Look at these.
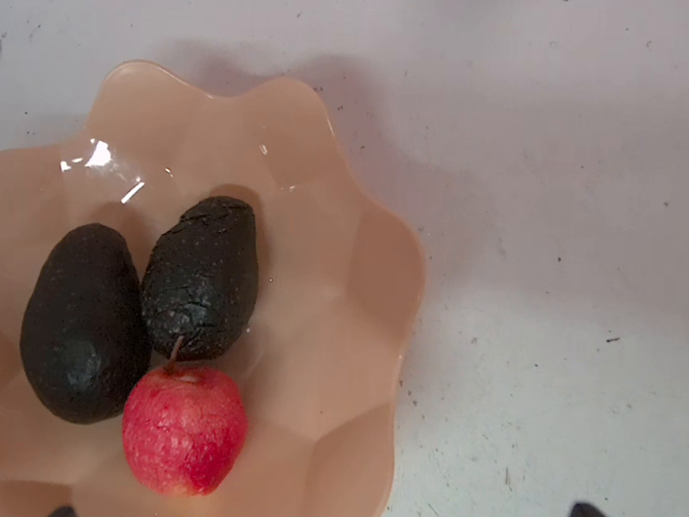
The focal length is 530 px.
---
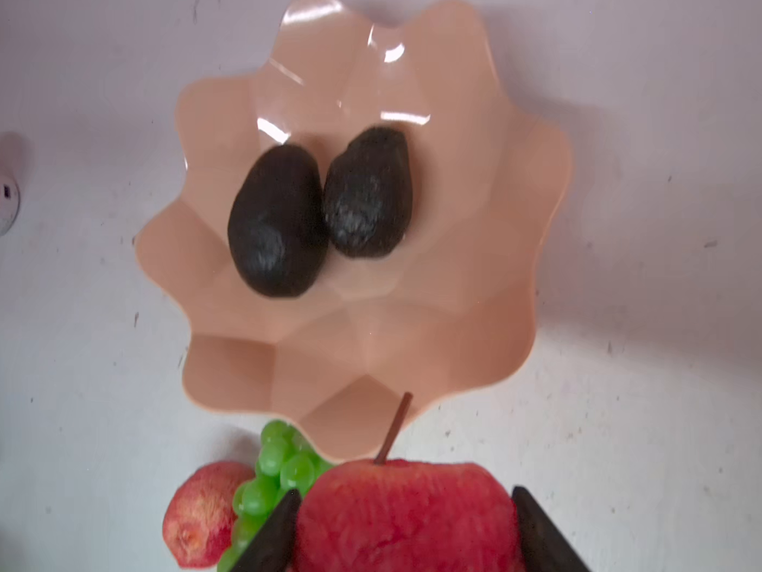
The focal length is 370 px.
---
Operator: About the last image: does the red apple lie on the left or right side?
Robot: left
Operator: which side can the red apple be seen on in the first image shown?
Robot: left
